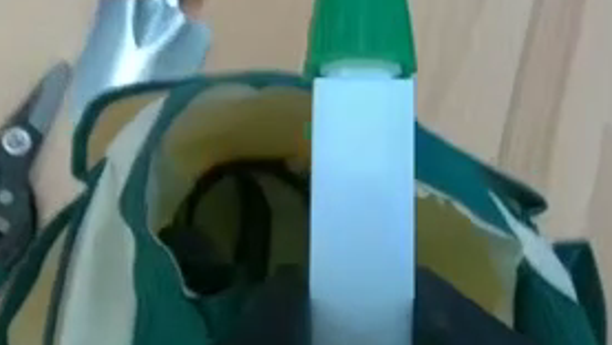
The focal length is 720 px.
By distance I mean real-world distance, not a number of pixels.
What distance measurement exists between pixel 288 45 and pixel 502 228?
6.56 inches

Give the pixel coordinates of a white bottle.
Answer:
(363,323)

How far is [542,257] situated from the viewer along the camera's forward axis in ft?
0.54

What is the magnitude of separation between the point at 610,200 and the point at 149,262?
0.24m

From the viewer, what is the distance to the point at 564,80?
33.0cm

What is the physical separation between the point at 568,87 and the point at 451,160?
189mm

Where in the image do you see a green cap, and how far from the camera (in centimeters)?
[359,23], 10.1 centimeters

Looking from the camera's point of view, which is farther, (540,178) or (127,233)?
(540,178)

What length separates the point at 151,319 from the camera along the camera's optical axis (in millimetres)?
152

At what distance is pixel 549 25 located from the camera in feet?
1.09

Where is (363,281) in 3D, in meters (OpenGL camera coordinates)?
(0.007, -0.014, -0.095)

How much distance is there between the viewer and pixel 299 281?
3.84 inches

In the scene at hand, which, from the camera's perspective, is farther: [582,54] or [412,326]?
[582,54]

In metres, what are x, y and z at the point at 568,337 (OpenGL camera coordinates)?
(0.054, -0.034, -0.150)

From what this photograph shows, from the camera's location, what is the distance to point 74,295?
155 millimetres

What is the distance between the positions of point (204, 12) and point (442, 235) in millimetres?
176

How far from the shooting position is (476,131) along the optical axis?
31.5cm

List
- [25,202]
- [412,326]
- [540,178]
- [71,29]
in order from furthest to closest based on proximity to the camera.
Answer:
[540,178] > [71,29] > [25,202] > [412,326]

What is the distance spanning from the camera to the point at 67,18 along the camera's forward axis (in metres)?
0.29
